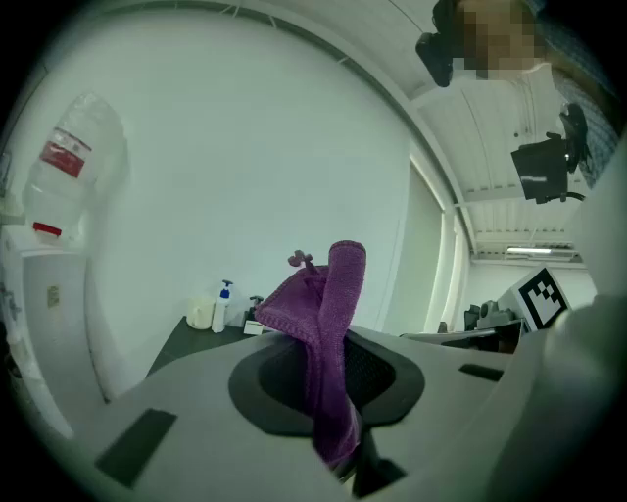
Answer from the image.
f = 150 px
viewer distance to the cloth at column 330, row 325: 0.08 meters.
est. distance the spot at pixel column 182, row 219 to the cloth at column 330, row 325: 0.59 meters.
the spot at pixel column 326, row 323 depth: 0.08 meters.
